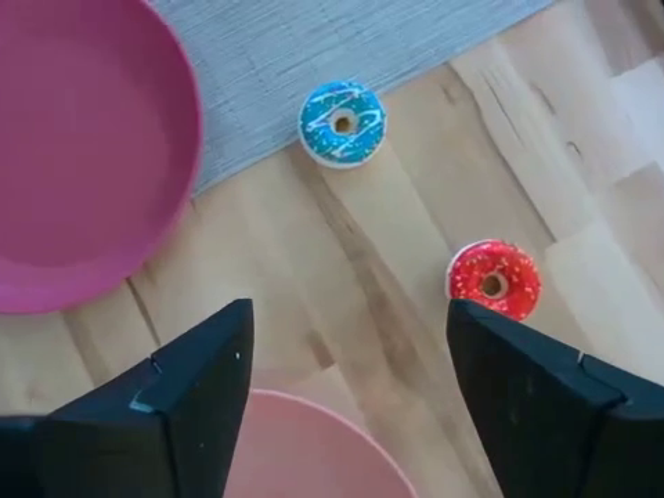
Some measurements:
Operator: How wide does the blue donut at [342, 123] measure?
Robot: Best guess: 47 mm.
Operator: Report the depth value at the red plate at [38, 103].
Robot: Somewhere near 270 mm.
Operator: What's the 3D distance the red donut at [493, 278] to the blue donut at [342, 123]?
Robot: Just about 116 mm.
